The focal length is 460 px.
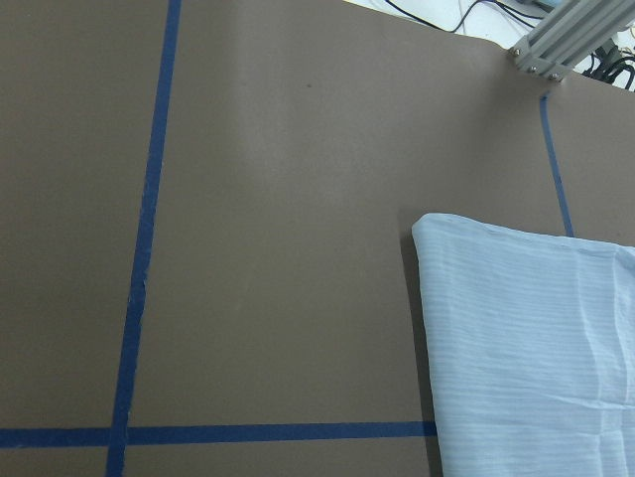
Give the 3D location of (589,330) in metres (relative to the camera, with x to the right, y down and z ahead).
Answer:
(0.252, 0.083, 0.427)

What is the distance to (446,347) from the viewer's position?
1.201 feet

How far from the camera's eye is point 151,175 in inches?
12.97

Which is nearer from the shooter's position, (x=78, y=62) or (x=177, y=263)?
(x=177, y=263)

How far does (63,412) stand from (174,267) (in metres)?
0.106

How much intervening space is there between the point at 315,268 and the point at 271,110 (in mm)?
140

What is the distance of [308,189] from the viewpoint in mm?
372

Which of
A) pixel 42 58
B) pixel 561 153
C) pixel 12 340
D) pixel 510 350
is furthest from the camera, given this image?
pixel 561 153

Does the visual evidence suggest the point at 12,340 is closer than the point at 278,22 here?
Yes

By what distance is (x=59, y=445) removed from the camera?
256mm

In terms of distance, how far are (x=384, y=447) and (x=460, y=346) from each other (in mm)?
104

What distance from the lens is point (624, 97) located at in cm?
58.8

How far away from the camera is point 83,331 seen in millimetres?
280

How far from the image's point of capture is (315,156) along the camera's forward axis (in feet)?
1.267

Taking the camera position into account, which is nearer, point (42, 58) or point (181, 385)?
point (181, 385)

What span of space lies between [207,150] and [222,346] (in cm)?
14.8

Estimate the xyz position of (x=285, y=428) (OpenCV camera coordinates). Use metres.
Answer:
(-0.021, 0.122, 0.302)

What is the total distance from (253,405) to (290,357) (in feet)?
0.131

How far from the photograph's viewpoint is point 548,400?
1.248ft

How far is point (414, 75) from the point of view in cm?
46.3

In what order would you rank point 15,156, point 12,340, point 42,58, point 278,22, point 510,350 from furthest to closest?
point 278,22, point 510,350, point 42,58, point 15,156, point 12,340

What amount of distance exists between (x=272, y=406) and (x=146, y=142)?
0.207 m

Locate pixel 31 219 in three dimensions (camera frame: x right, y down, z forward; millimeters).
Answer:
(-182, -14, 292)
